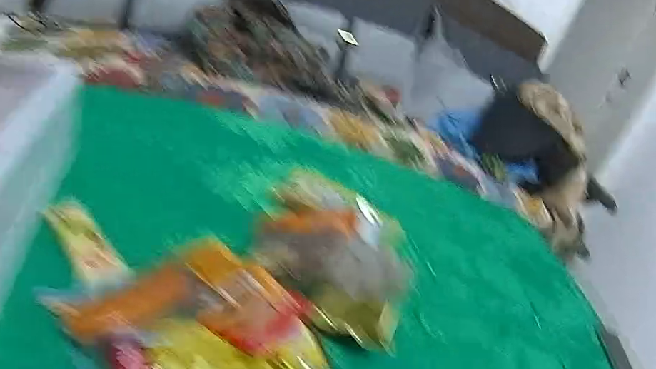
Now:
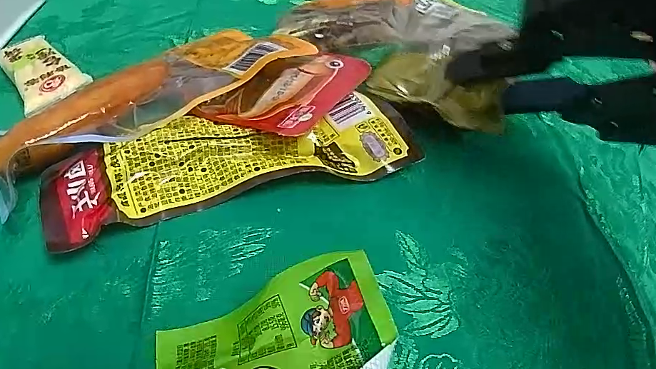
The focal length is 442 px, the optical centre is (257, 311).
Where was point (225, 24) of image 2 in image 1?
[213, 220]
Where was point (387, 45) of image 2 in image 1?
[322, 285]
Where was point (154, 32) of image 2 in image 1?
[163, 223]
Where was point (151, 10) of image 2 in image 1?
[159, 194]
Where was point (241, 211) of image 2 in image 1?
out of view
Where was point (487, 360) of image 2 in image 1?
out of view
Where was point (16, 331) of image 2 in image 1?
out of view
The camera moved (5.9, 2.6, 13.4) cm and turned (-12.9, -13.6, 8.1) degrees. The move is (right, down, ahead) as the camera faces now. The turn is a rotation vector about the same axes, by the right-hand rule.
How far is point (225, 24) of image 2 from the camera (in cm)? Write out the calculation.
In image 1: (213, 220)
Lens distortion: too large to triangulate
Depth by eye ≈ 26.1 cm
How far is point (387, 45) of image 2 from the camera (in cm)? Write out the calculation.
In image 1: (322, 285)
Lens distortion: too large to triangulate
Depth by eye ≈ 19.2 cm
